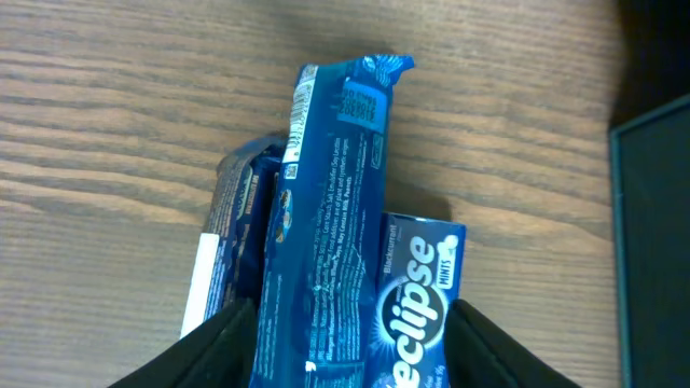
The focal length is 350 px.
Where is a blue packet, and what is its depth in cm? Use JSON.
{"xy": [321, 238], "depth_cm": 13.2}
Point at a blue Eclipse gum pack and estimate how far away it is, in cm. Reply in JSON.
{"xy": [423, 243], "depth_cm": 15.0}
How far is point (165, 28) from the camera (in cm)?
18.8
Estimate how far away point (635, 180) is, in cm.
17.5
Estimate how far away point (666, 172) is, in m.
0.160
